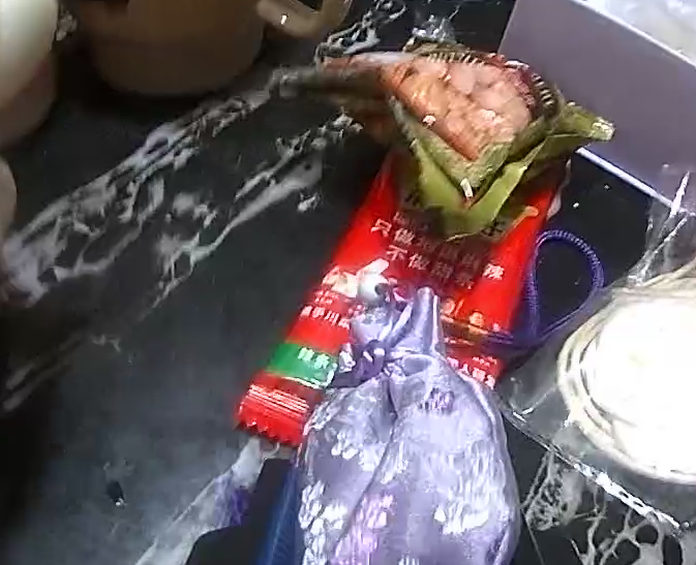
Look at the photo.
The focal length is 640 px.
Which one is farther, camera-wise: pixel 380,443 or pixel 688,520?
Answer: Pixel 688,520
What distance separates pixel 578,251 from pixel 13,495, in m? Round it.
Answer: About 0.18 m
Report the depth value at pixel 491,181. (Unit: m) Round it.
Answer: About 0.16 m
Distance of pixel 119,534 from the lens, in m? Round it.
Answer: About 0.13 m
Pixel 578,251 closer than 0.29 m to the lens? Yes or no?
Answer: Yes
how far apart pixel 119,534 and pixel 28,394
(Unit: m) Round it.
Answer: About 0.04 m
